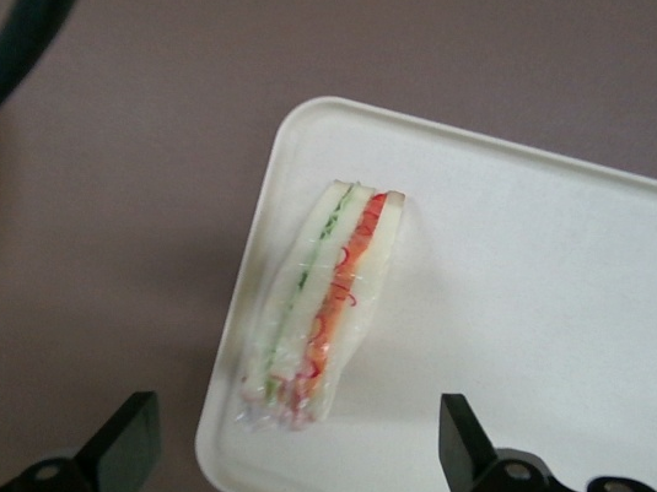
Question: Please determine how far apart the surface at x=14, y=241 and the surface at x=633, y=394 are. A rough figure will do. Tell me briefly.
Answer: ~42 centimetres

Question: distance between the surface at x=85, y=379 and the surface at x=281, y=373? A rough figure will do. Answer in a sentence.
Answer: I'd say 16 centimetres.

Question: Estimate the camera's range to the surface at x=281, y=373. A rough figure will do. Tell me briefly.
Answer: About 28 centimetres from the camera.

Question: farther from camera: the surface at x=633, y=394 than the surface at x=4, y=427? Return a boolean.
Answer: False

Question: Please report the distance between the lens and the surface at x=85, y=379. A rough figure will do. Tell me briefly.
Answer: 34 centimetres or so.

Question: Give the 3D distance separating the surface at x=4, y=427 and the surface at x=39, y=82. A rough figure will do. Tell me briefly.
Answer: About 25 centimetres.

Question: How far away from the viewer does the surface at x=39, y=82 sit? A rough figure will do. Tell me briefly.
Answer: Roughly 34 centimetres.

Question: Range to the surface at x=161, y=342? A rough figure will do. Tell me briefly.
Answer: Roughly 33 centimetres.

